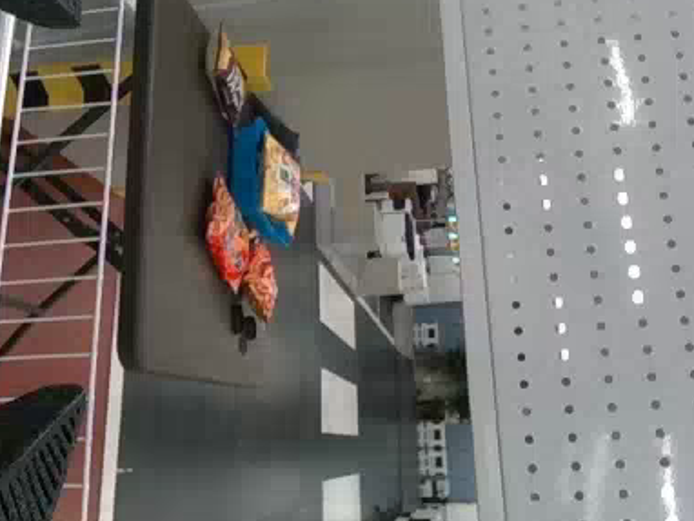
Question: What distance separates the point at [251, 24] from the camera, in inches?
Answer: approx. 73.2 inches

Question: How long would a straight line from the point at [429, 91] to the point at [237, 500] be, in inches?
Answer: approx. 109.4 inches

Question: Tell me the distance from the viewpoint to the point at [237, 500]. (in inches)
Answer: approx. 155.5 inches

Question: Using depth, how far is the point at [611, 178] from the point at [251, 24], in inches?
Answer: approx. 62.2 inches

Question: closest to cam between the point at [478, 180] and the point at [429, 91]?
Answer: the point at [478, 180]

